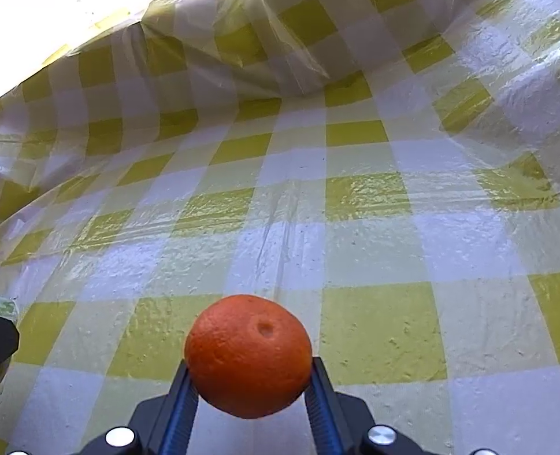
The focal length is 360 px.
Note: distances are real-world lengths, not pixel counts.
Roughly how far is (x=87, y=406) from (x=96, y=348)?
0.039m

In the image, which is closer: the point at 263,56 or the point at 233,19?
the point at 233,19

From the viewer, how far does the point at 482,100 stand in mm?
266

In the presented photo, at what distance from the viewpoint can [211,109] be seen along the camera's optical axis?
46.2cm

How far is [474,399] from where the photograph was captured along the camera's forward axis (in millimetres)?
117

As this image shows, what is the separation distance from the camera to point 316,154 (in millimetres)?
307

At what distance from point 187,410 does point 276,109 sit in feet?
1.304

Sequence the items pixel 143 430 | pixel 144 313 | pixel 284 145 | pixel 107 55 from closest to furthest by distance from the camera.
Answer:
pixel 143 430
pixel 144 313
pixel 284 145
pixel 107 55

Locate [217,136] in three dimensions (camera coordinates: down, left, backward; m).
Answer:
(-0.106, 0.070, -0.401)

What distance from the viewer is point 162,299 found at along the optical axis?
0.662ft

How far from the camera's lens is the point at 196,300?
7.70 inches

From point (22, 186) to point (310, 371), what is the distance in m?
0.482

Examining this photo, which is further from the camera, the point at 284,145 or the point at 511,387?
the point at 284,145

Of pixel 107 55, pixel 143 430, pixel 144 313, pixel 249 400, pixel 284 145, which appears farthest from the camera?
pixel 107 55

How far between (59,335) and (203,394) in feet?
0.524

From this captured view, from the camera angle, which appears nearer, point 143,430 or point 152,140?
point 143,430

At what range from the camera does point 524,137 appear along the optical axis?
0.228m

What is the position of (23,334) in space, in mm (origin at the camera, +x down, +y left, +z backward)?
(73, 190, -206)

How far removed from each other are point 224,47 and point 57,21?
0.314m

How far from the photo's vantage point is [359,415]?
8.2 cm

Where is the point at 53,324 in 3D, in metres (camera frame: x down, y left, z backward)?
(0.063, 0.159, -0.207)

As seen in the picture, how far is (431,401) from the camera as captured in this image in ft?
0.399

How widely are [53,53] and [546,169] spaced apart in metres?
0.653
